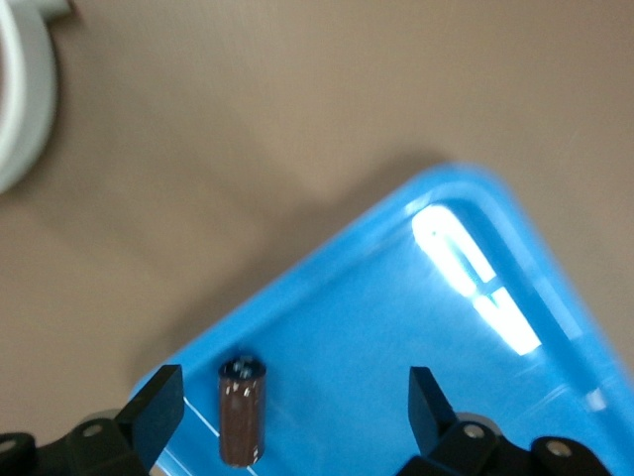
* **pixel column 37, row 20 depth:** 8.0 inches.
* **distance between the electrolytic capacitor seen at column 242, row 411 and pixel column 66, row 450:** 5.4 inches.
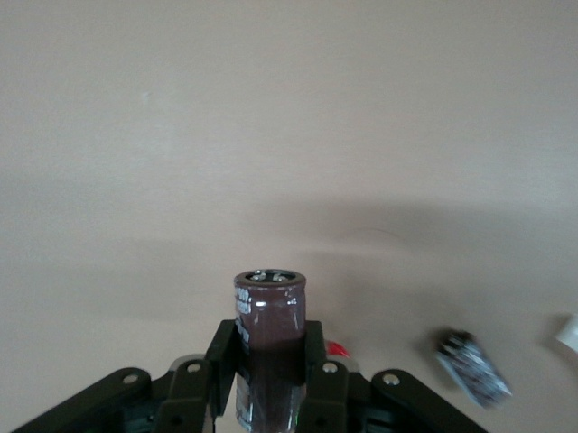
* **pixel column 135, row 129 depth:** 10.5 inches.
* **distance between the electrolytic capacitor seen at column 270, row 311 and pixel column 385, row 363:** 7.1 inches.
